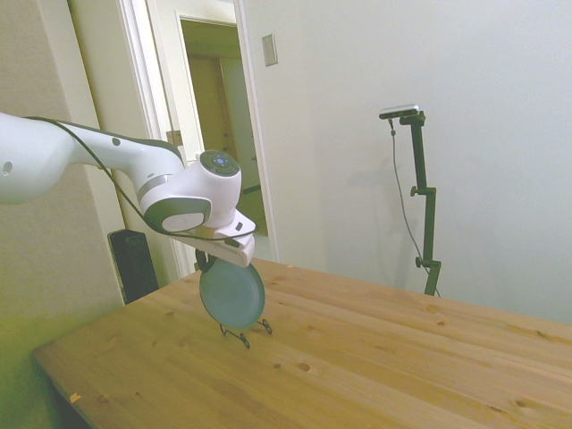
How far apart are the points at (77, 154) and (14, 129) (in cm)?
12.2
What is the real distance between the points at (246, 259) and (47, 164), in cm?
40.1
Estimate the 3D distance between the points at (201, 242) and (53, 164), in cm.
35.4
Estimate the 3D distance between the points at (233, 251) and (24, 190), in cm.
39.4
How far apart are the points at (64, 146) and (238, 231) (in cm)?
33.0
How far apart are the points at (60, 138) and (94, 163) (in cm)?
11.4
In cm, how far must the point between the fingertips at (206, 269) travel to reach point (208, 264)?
4.7
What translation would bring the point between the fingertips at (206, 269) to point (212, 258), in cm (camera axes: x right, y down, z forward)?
2.7, -3.3, -5.9
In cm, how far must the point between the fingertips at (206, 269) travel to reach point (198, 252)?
7.7
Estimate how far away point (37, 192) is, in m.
0.44
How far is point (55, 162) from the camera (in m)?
0.44
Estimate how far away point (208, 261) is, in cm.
80.4
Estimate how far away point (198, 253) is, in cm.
79.4
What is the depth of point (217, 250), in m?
0.75
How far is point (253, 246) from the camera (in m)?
0.74
